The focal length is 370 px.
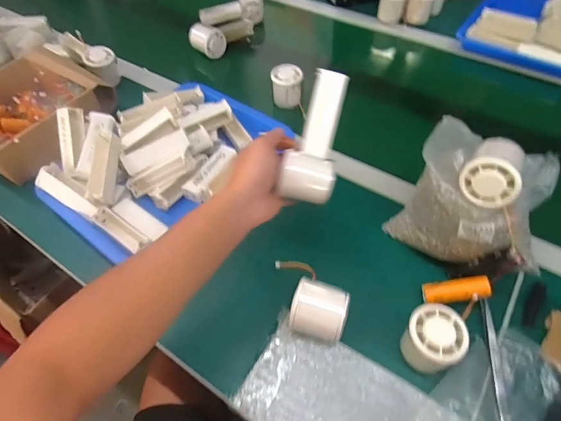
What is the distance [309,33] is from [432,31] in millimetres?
349

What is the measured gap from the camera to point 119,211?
1.760 ft

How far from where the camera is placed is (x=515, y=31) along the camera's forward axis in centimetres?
75.8

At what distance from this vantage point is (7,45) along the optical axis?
2.615 ft

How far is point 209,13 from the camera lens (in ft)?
2.888

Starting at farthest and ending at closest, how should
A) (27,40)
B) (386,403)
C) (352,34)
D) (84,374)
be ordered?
(352,34) → (27,40) → (386,403) → (84,374)

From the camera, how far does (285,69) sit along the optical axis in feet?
2.200

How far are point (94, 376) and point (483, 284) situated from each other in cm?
41.4

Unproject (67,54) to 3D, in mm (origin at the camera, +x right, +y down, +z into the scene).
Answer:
(-448, -328, 775)

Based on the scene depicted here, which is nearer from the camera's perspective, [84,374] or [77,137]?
[84,374]

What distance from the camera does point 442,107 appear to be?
1211 millimetres

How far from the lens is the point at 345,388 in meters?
0.401

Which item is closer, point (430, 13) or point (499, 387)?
point (499, 387)

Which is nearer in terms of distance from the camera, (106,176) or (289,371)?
(289,371)

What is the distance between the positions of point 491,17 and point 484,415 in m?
0.770

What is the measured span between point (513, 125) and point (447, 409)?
1.026 meters

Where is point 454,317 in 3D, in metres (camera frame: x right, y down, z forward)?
(0.184, 0.113, 0.389)

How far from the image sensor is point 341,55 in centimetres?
100.2

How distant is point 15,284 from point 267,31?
105.8 cm

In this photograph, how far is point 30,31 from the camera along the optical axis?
81.9cm

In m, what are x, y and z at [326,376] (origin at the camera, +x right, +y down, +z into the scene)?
(0.051, 0.184, 0.409)

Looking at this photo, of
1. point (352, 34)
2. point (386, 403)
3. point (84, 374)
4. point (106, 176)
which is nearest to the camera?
point (84, 374)

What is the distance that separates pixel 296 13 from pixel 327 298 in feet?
2.985
